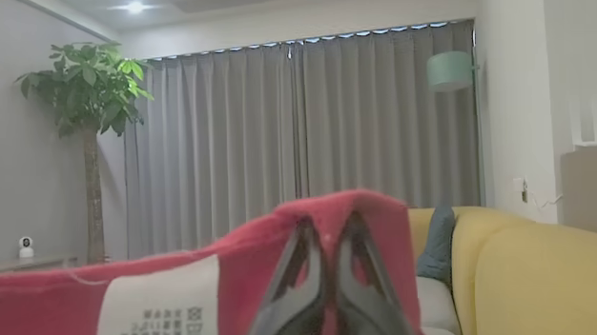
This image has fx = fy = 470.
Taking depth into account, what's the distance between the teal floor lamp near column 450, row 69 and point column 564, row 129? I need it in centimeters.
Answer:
Estimated: 155.1 centimeters.
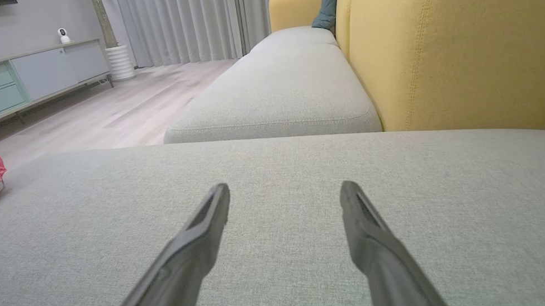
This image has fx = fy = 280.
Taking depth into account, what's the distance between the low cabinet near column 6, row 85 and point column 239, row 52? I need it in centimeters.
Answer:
Estimated: 246.9 centimeters.
